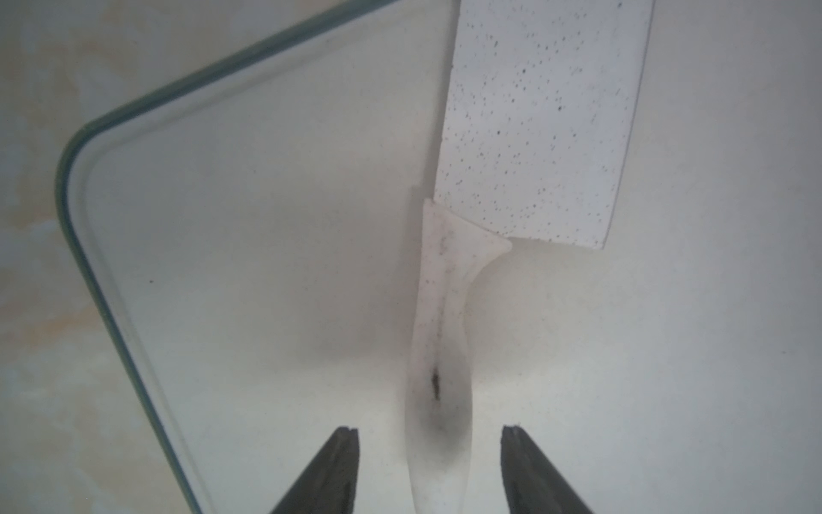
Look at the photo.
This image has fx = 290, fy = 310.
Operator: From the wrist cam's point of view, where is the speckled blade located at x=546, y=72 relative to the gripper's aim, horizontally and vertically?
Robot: Jog 0.048 metres right and 0.099 metres up.
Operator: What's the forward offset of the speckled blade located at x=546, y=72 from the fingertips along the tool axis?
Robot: That'd be 0.060 metres.
